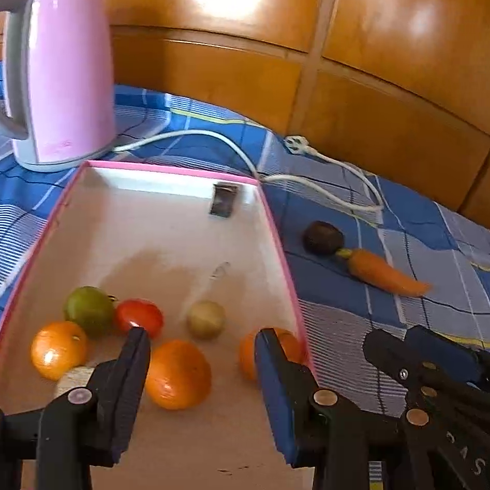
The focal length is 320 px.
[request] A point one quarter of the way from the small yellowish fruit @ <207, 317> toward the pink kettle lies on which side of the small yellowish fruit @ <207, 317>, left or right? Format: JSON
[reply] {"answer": "left"}
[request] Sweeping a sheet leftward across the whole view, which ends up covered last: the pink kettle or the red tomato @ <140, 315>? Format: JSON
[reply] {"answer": "the pink kettle"}
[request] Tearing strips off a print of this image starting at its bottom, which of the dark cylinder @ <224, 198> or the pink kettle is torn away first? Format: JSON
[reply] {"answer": "the dark cylinder"}
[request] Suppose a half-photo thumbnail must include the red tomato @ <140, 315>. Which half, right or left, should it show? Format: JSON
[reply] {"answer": "left"}
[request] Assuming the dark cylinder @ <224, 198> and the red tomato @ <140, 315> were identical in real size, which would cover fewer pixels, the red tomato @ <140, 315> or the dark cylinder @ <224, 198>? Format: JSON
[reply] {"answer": "the dark cylinder"}
